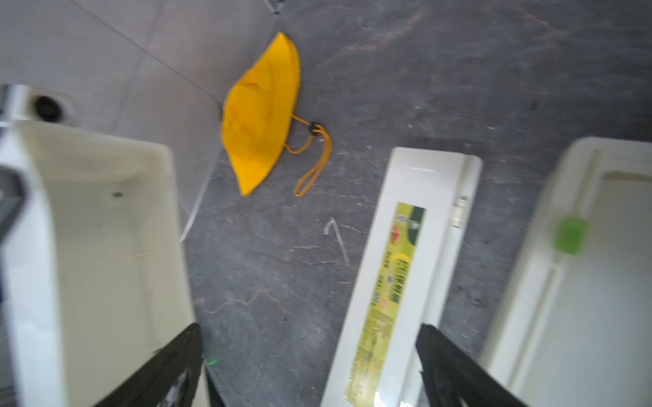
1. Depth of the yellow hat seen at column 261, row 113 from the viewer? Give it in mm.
432
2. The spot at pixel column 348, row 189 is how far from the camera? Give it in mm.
331
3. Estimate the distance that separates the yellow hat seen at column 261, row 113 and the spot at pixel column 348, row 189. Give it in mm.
229
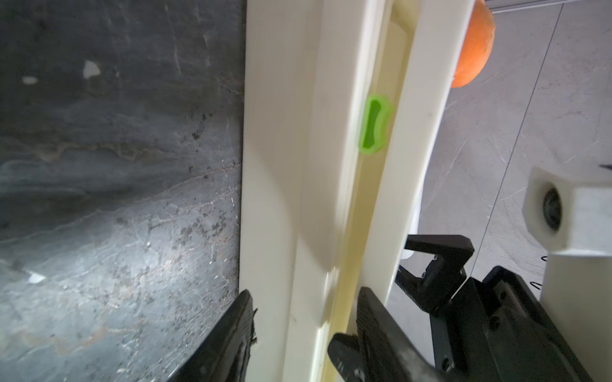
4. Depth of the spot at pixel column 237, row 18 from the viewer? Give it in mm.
115
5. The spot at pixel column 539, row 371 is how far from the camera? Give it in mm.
90
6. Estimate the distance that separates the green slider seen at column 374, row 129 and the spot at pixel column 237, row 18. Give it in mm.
95
